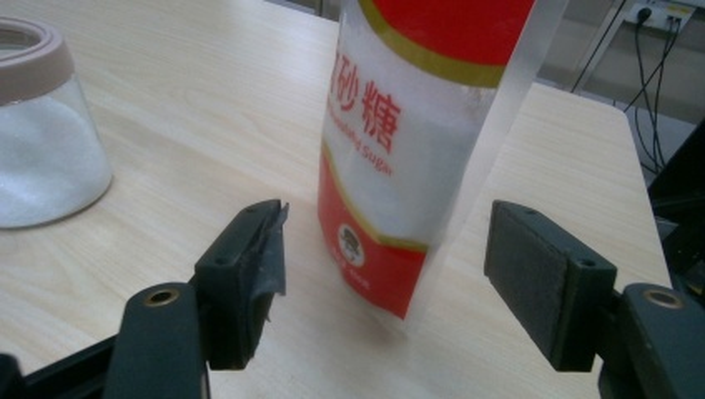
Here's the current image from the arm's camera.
**Camera distance of the bag seen at (416,142)?**
127 millimetres

**What distance is the jar seen at (42,132) from the camera at?**
185 millimetres

**Please report the distance between the lens and point (619,368).**
64 millimetres

